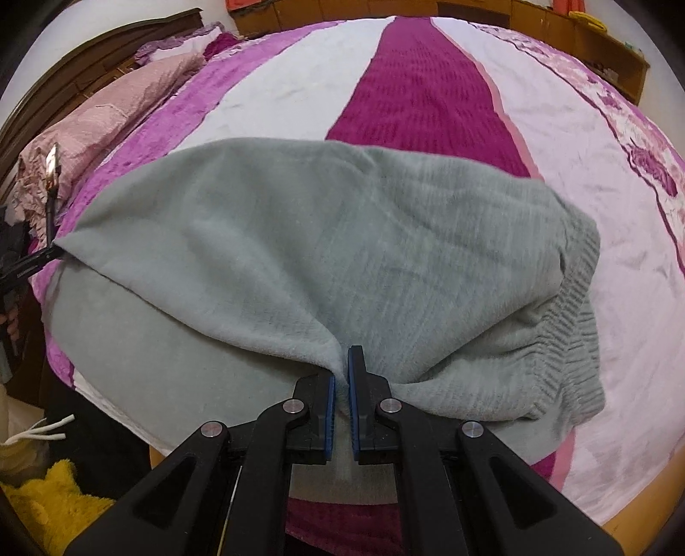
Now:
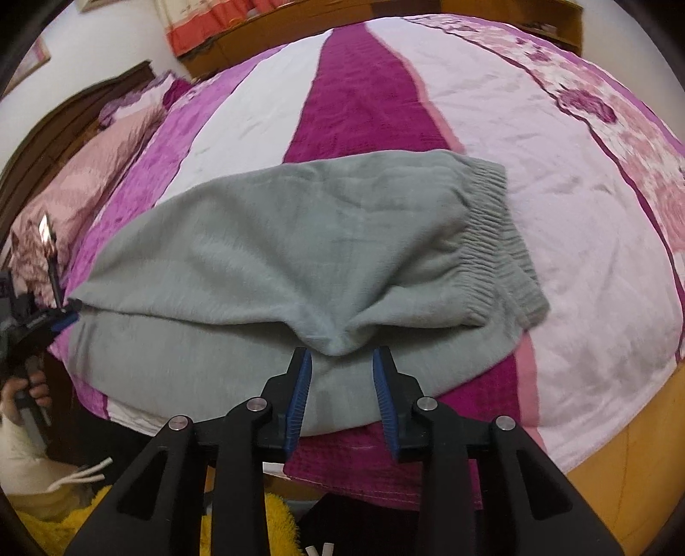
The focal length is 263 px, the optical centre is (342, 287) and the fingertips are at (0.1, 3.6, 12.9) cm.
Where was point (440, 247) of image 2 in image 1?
[521, 319]
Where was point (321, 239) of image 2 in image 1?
[368, 260]
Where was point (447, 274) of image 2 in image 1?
[518, 353]
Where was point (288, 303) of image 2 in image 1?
[315, 340]
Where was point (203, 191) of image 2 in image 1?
[218, 149]
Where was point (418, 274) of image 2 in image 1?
[489, 348]
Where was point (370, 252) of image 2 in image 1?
[433, 299]
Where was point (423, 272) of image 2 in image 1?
[496, 347]
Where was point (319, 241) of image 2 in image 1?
[365, 261]
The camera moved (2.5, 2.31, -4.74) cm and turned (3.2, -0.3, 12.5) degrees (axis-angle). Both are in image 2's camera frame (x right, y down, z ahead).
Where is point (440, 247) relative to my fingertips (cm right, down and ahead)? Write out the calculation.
Same point in image 1: (521, 319)
Lens distortion: too large to triangulate
Depth by eye ~ 14.3 cm
Right of the camera ~ 5.6 cm
Down from the camera ~ -2.3 cm
From the fingertips = (right, down, depth) - fingertips = (5.6, -2.3, 14.3) - (0.1, 3.6, 12.9) = (5.5, -5.9, 1.4) cm
Would closing now pinch that exact spot? no
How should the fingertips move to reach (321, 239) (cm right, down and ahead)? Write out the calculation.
Same point in image 1: (368, 260)
Lens distortion: small
With the camera's turn undone = (368, 260) rotated by (-3.2, 0.3, -12.5) degrees = (364, 270)
Shift in x = 364 - 321 = 43 px
Pixels from centre = 364 - 342 = 22 px
Depth = (focal length * move right - pixels from centre * move ahead) / shift = (263 * 2.5 - 22 * (-4.74)) / 43 = (657.5 - (-104.28)) / 43 = 761.78 / 43 = 17.7 cm
Right of the camera = (x - centre x) * depth / focal length = (321 - 342) * 17.7 / 263 = -1.4 cm
Down from the camera = (y - centre y) * depth / focal length = (239 - 287) * 17.7 / 263 = -3.2 cm
From the fingertips = (right, down, depth) - fingertips = (-1.4, -3.2, 17.7) - (0.1, 3.6, 12.9) = (-1.5, -6.8, 4.8) cm
Would closing now pinch that exact spot? no
